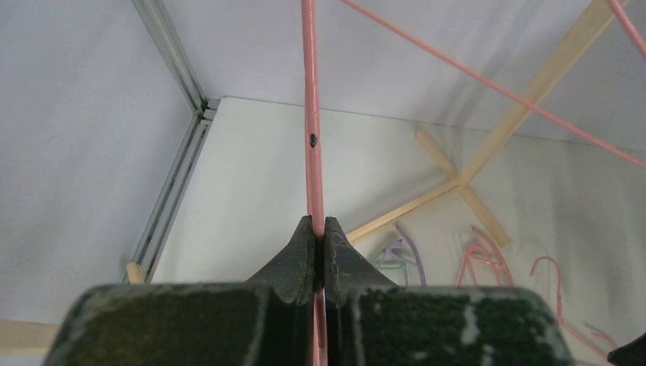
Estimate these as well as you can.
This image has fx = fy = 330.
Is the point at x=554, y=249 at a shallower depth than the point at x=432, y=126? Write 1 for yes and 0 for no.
1
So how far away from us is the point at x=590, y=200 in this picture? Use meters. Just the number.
0.626
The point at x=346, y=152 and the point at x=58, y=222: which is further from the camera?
point at x=346, y=152
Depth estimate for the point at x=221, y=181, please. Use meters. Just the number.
0.647
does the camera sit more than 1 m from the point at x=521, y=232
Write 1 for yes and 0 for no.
0
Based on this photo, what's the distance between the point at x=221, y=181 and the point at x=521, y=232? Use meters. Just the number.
0.576
